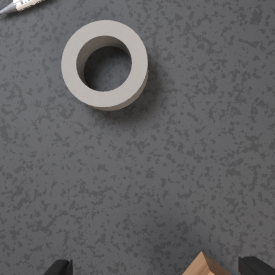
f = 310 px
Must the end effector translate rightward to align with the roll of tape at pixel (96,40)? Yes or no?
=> No.
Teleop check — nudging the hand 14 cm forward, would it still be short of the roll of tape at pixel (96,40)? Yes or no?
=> No.
